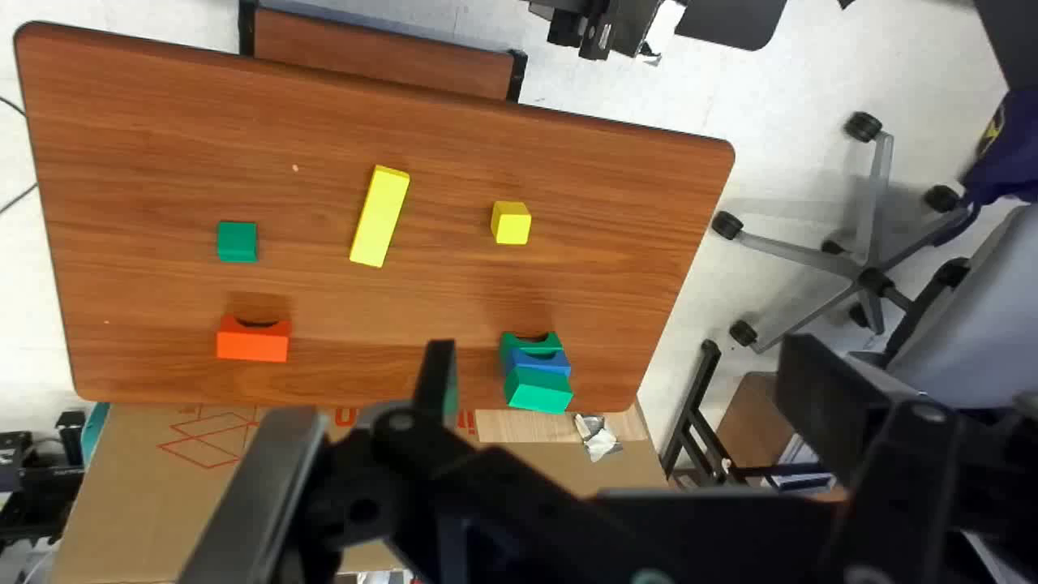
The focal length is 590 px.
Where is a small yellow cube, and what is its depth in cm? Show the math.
Position in the image: (509, 221)
Opposite edges: (509, 244), (512, 202)
Apparent size = √((512 - 509)² + (244 - 202)²) = 42 px
True size ≈ 3.7 cm
Distance from the camera = focal length · true size / apparent size = 590 · 3.7 / 42 = 52.0 cm
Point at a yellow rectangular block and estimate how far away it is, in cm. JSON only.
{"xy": [387, 189], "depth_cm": 50.6}
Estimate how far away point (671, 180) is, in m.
0.560
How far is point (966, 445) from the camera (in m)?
0.113
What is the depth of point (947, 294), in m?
1.092
